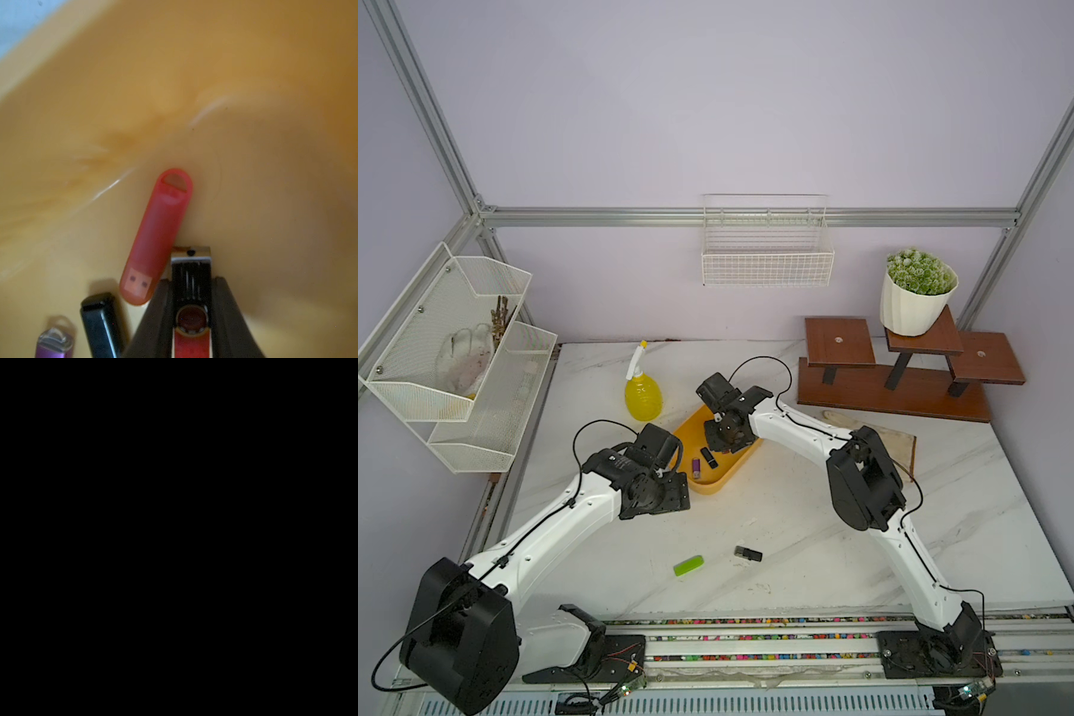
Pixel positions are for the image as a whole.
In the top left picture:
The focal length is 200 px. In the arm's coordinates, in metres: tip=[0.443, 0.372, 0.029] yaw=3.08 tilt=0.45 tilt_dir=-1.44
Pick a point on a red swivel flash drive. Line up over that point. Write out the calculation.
Red swivel flash drive: at (191, 279)
Spot straight below the gripper: (191, 289)
Gap right in the image ≈ 0.001 m
Gap up in the image ≈ 0.010 m
Image right, in the arm's axes = (cos(yaw), sin(yaw)) = (cos(3.08), sin(3.08)) = (-0.998, 0.062)
Image up, in the arm's axes = (-sin(yaw), cos(yaw)) = (-0.062, -0.998)
Move = gap right · image right + gap up · image up = 0.001 · (-0.998, 0.062) + 0.010 · (-0.062, -0.998) = (-0.002, -0.010) m
New position = tip + move = (0.443, 0.372) + (-0.002, -0.010) = (0.441, 0.362) m
Distance to move = √((-0.002)² + (-0.010)²) = 0.010 m
Lined up to begin with (within 0.02 m)? 0.010 < 0.02, so yes
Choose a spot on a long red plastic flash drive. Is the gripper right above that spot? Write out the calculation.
Long red plastic flash drive: at (158, 228)
Spot straight below the gripper: (191, 289)
Gap right in the image ≈ -0.015 m
Gap up in the image ≈ 0.028 m
Image right, in the arm's axes = (cos(yaw), sin(yaw)) = (cos(3.08), sin(3.08)) = (-0.998, 0.062)
Image up, in the arm's axes = (-sin(yaw), cos(yaw)) = (-0.062, -0.998)
Move = gap right · image right + gap up · image up = -0.015 · (-0.998, 0.062) + 0.028 · (-0.062, -0.998) = (0.013, -0.029) m
New position = tip + move = (0.443, 0.372) + (0.013, -0.029) = (0.456, 0.343) m
Distance to move = √(0.013² + (-0.029)²) = 0.032 m
Lined up (within 0.02 m)? 0.032 ≥ 0.02, so no
